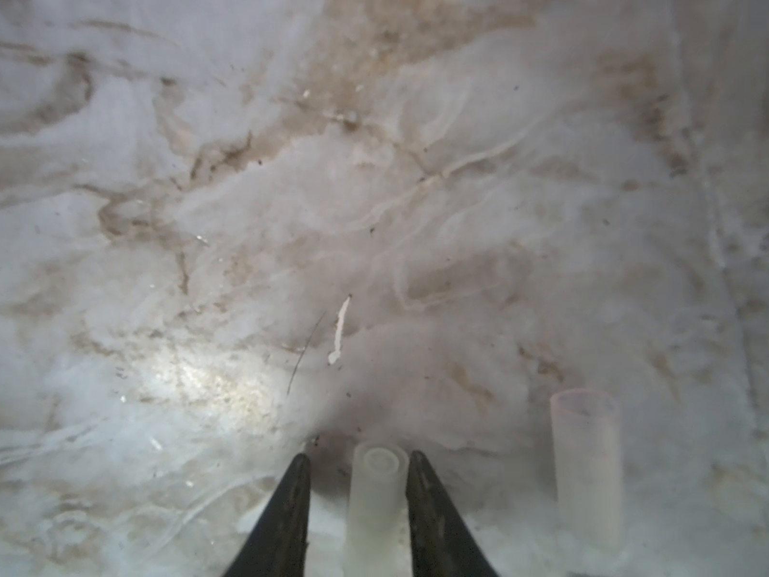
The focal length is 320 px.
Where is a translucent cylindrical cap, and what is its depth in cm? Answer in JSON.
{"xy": [585, 411], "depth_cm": 9.3}
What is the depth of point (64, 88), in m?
0.082
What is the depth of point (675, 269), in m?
0.086
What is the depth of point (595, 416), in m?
0.093
